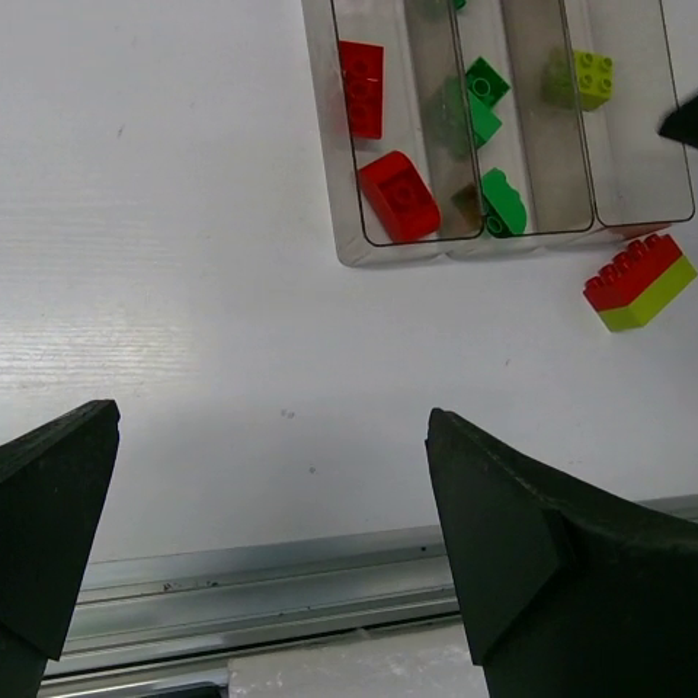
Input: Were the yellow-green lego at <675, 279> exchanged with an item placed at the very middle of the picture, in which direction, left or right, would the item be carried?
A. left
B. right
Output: B.
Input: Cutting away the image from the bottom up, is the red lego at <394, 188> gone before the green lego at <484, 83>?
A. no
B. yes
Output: B.
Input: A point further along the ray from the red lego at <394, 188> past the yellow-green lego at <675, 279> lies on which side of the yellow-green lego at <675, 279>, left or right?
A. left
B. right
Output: B.
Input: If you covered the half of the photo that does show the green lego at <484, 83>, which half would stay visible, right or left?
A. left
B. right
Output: A.
